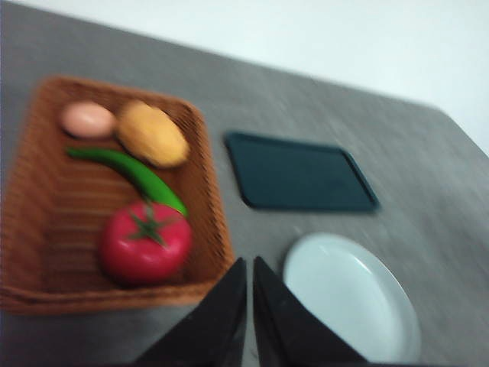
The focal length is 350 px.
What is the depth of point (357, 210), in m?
0.579
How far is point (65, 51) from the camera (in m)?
0.547
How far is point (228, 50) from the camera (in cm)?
76.3
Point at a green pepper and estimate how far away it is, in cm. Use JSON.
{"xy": [150, 185], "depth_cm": 38.7}
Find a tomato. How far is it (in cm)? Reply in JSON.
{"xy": [147, 237], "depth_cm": 30.0}
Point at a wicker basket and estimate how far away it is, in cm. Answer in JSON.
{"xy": [59, 200], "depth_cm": 36.4}
